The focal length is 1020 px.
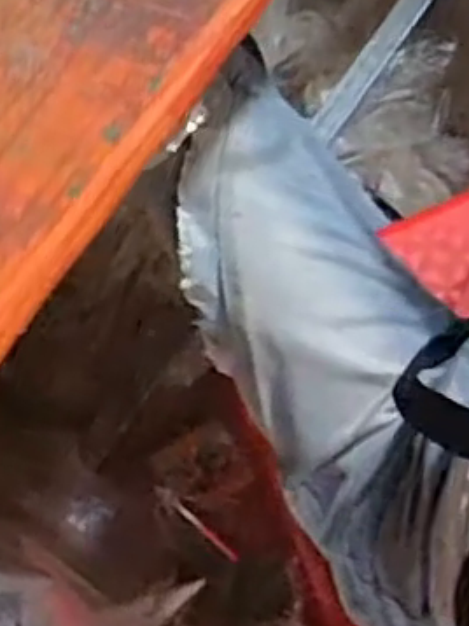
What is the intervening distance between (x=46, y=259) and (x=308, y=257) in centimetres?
22.6

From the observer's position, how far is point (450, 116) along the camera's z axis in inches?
47.64

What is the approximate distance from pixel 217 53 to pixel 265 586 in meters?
0.703

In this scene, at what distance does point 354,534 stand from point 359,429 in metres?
0.055

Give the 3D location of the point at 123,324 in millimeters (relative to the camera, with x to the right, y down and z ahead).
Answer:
(-120, 11, 1099)

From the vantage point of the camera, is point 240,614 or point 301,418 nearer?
point 301,418

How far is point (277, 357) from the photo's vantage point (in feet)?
1.974

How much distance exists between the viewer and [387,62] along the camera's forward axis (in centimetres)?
115.9

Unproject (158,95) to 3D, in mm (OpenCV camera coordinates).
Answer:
(-32, -92, 424)

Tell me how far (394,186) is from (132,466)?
1.371ft

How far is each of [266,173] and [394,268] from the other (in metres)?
0.096

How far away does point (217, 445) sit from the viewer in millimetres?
1090

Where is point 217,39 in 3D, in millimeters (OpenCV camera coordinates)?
(-7, -118, 430)

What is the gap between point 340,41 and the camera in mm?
1242

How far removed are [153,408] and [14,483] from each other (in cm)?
16.5

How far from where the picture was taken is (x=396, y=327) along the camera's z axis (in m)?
0.604

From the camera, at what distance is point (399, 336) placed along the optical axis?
1.969 ft

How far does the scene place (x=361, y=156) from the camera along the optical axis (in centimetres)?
117.6

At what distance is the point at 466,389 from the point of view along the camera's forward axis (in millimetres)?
529
